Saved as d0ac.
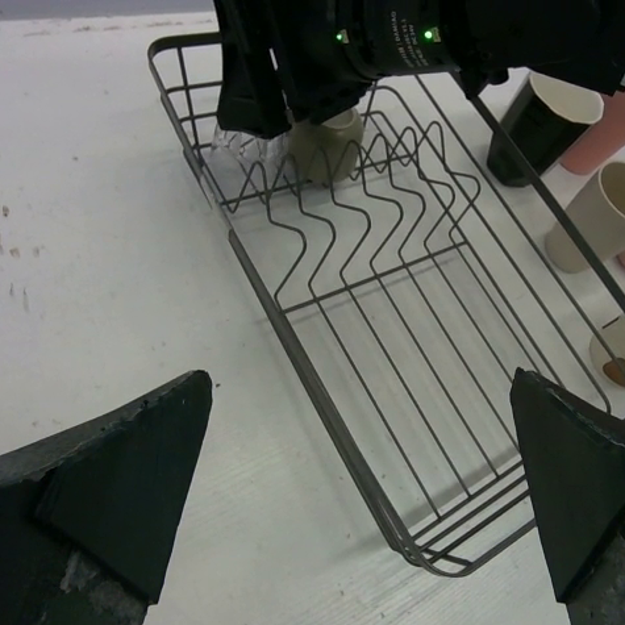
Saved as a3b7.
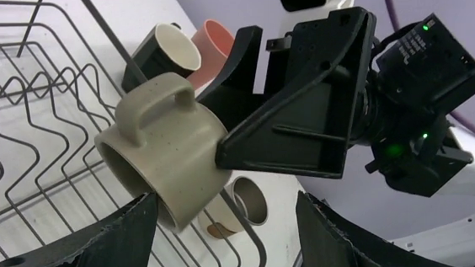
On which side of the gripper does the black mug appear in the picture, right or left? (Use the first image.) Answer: Right
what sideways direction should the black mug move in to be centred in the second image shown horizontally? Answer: Right
